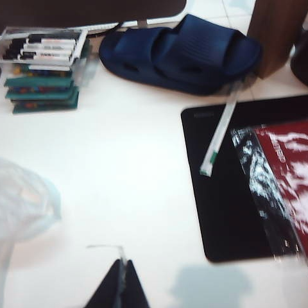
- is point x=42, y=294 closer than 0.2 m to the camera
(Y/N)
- N.
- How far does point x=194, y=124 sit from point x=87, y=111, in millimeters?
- Just about 210 mm.
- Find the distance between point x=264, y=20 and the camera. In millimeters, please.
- It's about 499 mm away.
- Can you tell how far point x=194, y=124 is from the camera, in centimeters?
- I'd estimate 53.2 cm.
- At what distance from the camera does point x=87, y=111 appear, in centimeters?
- Close to 56.9 cm.
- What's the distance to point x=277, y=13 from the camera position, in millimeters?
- About 473 mm from the camera.
